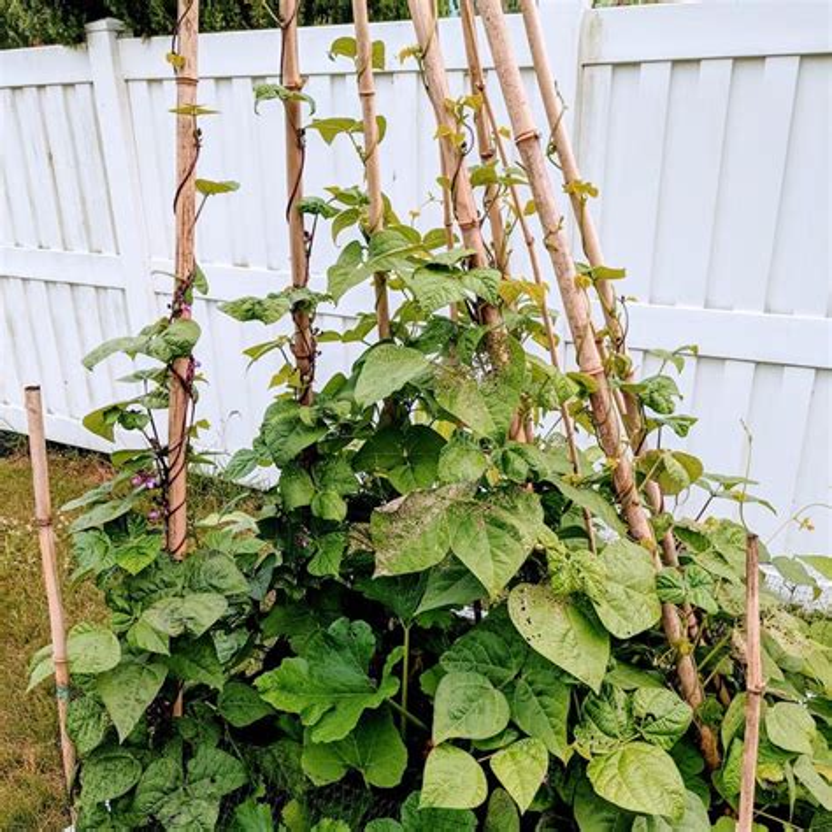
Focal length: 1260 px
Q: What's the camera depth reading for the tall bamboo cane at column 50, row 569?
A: The tall bamboo cane at column 50, row 569 has a depth from the camera of 1.94 m.
